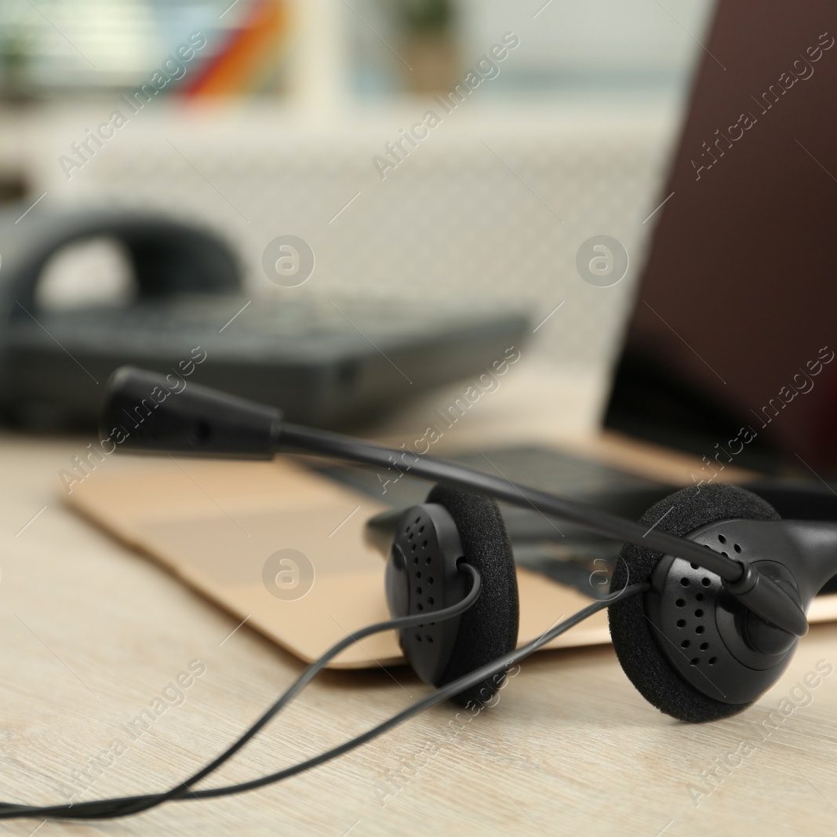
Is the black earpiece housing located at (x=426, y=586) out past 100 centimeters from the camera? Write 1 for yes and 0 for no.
0
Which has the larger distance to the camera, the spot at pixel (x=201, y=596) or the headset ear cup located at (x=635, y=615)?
The spot at pixel (x=201, y=596) is deeper.
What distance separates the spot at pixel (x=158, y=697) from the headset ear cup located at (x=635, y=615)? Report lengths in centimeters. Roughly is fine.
Around 12 centimeters.
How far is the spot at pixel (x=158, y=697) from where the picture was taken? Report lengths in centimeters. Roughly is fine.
Maybe 42 centimeters.
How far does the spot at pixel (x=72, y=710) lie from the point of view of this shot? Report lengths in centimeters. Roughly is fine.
That's 42 centimeters.
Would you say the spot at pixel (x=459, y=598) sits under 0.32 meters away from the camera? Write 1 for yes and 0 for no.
0
